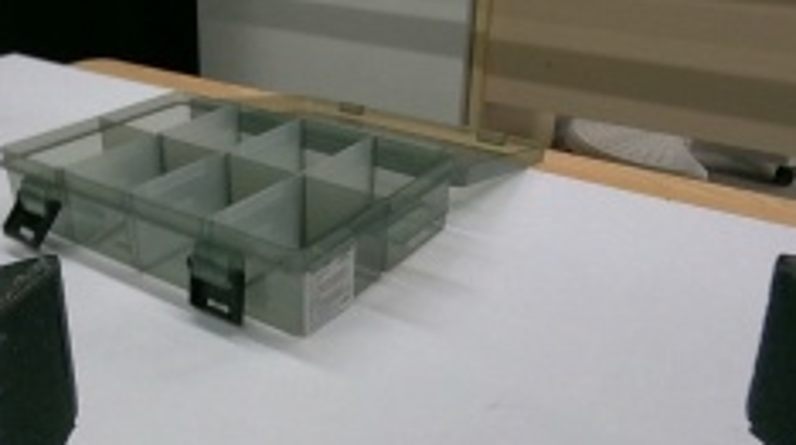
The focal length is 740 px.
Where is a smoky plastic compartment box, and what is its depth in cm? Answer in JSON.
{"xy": [263, 205], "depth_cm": 32.6}
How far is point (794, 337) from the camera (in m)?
0.082
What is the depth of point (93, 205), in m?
0.340
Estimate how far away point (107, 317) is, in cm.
31.0
